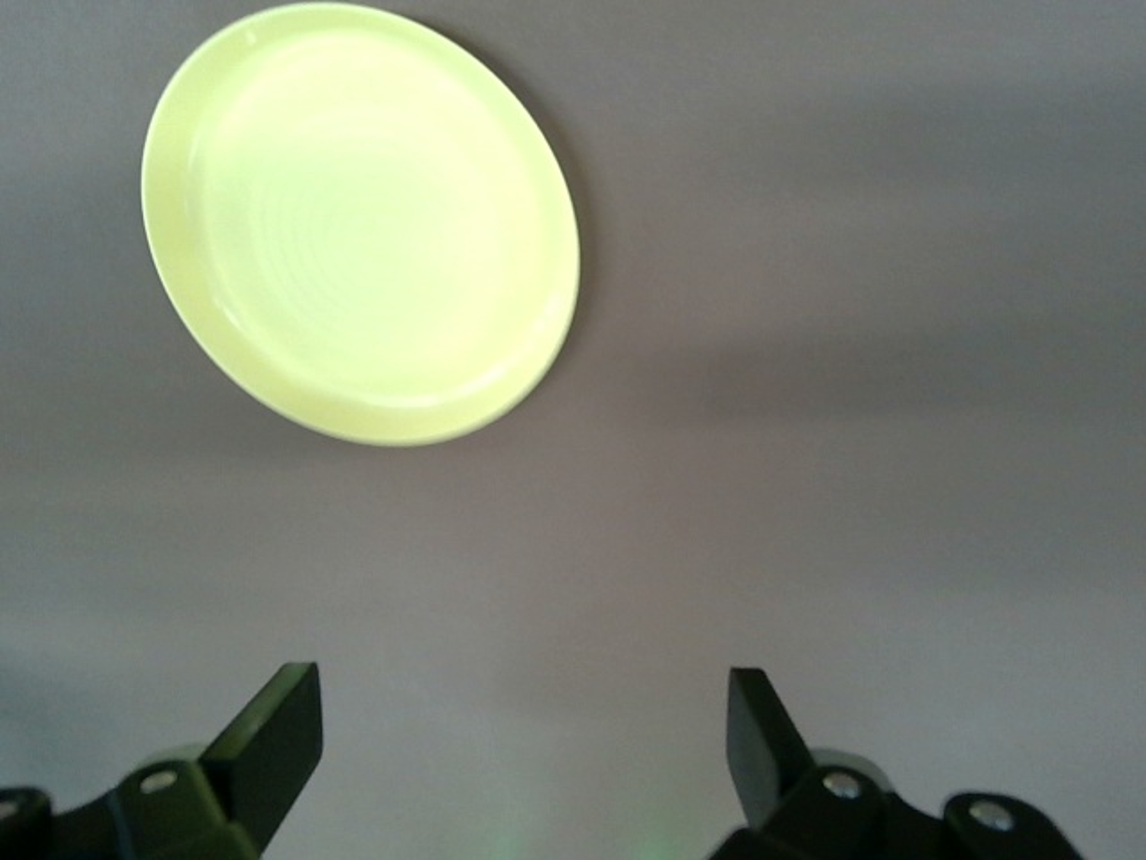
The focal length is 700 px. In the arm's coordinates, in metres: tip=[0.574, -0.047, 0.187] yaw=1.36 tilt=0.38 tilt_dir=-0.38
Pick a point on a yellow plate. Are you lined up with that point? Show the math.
Yellow plate: pixel (360, 223)
Spot straight below the gripper: (576, 367)
Gap right in the picture ≈ -0.093 m
Gap up in the picture ≈ 0.069 m
Picture right, in the arm's axes = (cos(yaw), sin(yaw)) = (cos(1.36), sin(1.36)) = (0.209, 0.978)
Picture up, in the arm's axes = (-sin(yaw), cos(yaw)) = (-0.978, 0.209)
Move = gap right * picture right + gap up * picture up = -0.093 * (0.209, 0.978) + 0.069 * (-0.978, 0.209) = (-0.087, -0.077) m
Goal = tip + move = (0.574, -0.047) + (-0.087, -0.077) = (0.487, -0.124) m
Distance to move = sqrt((-0.087)^2 + (-0.077)^2) = 0.116 m
Lined up (within 0.02 m)? 0.116 >= 0.02, so no
